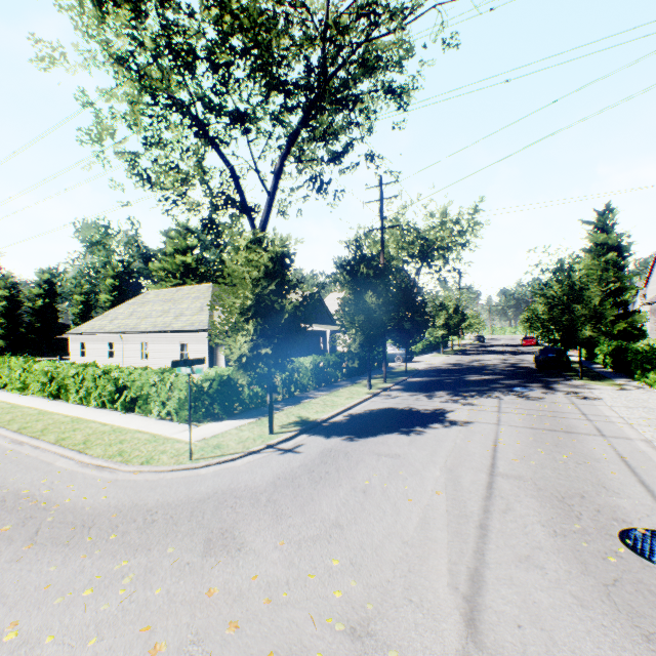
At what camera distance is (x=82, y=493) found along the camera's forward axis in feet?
21.7

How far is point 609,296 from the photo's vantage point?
104ft

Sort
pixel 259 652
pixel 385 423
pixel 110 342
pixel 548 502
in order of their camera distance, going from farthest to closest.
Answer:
1. pixel 110 342
2. pixel 385 423
3. pixel 548 502
4. pixel 259 652

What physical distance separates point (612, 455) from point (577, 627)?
247 inches

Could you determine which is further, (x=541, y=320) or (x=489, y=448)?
(x=541, y=320)

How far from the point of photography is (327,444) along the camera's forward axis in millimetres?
9297

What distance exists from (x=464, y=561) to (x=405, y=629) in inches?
57.2

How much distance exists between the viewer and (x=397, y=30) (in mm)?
14805

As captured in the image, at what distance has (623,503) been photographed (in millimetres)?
5910

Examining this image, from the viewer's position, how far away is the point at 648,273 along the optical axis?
45.7 meters

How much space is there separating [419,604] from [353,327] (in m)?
12.5

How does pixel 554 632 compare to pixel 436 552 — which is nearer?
pixel 554 632

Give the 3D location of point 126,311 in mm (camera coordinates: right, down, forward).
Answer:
(-20168, -1694, 32844)

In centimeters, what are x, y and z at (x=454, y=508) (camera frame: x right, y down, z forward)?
(224, 320, 580)

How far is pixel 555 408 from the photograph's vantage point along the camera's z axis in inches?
501

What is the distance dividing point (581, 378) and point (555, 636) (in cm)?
2005

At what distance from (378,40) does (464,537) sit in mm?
22063

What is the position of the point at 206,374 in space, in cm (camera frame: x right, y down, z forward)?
(-429, 165, 1159)

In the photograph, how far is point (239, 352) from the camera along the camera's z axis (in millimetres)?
9492

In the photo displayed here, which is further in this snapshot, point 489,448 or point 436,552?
point 489,448

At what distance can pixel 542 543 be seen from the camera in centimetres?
482

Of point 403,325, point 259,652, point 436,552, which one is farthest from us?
point 403,325

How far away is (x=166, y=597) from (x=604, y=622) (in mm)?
4945
